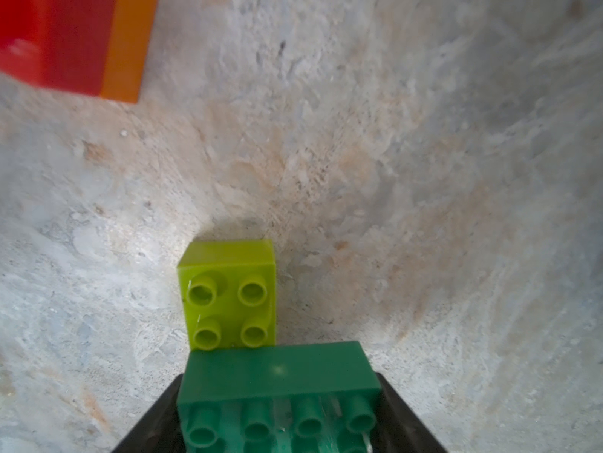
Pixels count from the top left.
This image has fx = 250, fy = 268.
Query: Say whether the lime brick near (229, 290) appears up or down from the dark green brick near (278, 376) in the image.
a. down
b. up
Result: b
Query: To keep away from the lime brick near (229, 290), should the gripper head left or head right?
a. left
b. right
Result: b
